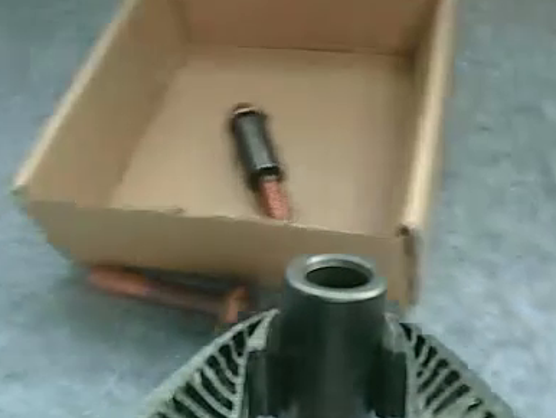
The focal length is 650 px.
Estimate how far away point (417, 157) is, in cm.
23.4
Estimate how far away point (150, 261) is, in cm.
26.6
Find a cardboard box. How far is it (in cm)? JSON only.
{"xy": [130, 179], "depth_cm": 30.7}
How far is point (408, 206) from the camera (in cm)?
22.1
